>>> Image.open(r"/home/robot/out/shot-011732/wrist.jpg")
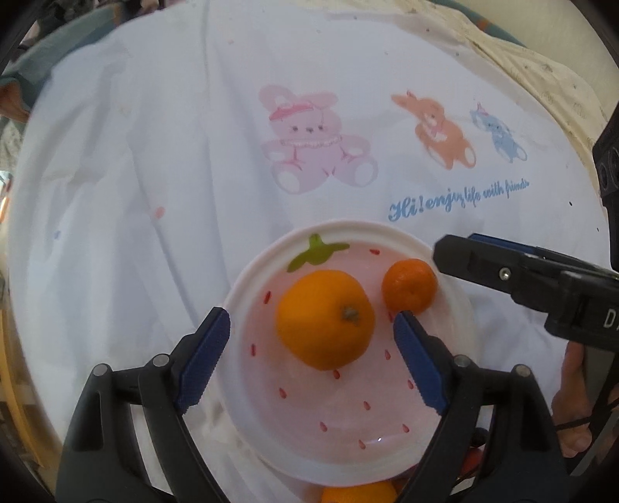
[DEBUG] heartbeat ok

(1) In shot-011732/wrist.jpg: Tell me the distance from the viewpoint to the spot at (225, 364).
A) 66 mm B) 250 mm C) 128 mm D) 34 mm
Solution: C
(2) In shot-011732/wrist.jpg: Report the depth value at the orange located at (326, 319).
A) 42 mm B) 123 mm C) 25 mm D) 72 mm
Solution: B
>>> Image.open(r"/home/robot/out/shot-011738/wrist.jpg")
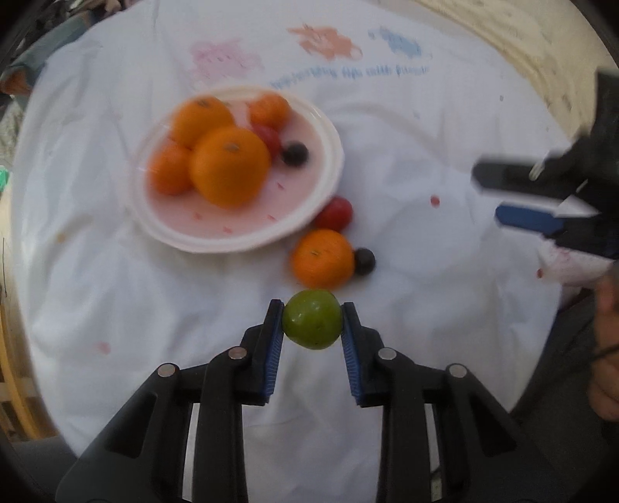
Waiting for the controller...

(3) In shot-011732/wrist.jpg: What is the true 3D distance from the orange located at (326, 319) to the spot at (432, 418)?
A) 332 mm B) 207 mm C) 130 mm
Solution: C
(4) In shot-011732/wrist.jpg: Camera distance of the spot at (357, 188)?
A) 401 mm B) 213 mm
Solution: B
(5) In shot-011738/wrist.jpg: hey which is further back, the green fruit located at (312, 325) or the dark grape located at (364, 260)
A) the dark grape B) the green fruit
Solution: A
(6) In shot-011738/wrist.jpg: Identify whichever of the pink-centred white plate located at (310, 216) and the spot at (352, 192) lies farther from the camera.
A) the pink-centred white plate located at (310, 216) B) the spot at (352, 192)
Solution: B
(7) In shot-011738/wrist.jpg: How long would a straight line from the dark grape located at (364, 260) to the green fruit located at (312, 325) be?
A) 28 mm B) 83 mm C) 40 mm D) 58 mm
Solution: B
